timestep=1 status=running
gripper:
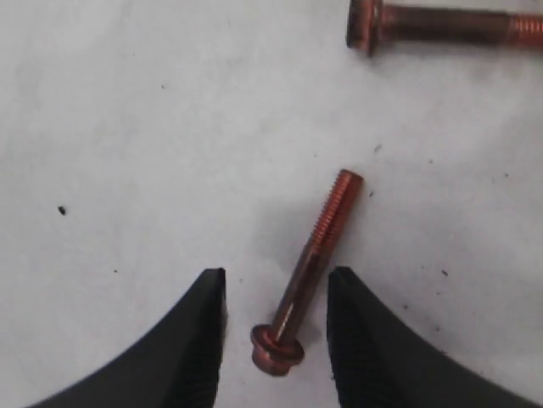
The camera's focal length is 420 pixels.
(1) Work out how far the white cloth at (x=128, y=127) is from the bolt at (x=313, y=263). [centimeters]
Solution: 8.4 cm
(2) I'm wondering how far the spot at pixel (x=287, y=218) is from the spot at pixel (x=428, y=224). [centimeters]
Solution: 4.7 cm
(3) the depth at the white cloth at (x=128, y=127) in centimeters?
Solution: 15.6 cm
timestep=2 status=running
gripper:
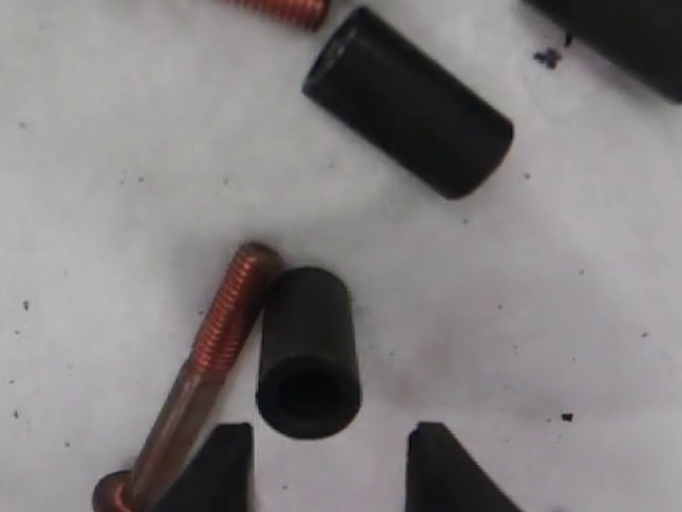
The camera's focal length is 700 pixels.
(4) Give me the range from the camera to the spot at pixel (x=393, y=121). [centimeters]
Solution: 11.6 cm
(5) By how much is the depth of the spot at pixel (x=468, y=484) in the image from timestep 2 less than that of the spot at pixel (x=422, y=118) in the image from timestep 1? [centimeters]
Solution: 4.1 cm
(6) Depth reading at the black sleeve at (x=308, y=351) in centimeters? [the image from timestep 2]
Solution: 11.5 cm
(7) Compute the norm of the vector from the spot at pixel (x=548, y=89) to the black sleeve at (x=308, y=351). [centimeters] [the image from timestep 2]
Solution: 6.5 cm
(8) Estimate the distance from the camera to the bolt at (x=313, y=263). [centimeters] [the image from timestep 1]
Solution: 13.9 cm
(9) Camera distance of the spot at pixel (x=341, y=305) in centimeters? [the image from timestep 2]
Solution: 13.3 cm
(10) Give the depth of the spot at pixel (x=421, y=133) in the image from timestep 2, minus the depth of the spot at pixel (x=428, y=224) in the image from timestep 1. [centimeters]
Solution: -2.1 cm
